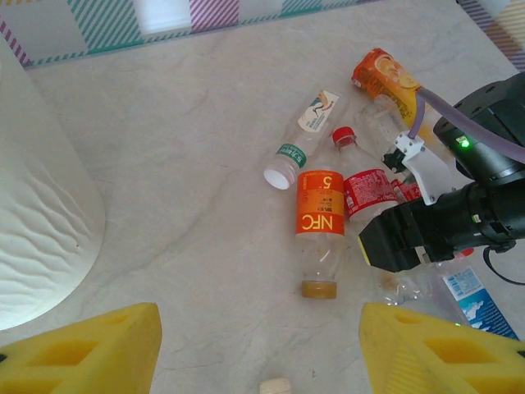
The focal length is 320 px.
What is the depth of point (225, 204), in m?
0.43
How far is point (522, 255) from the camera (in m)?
0.44
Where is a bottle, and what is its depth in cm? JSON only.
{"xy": [321, 111], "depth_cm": 43.7}
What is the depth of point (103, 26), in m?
0.50
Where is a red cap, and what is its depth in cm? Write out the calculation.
Pixel: (343, 135)
Edge pixels: (333, 141), (353, 131)
Size in pixels = √((353 - 333)² + (141 - 131)²) = 22 px
Real size ≈ 3.1 cm
Depth = focal length × real size / size in pixels = 320 × 3.1 / 22 = 45.1 cm
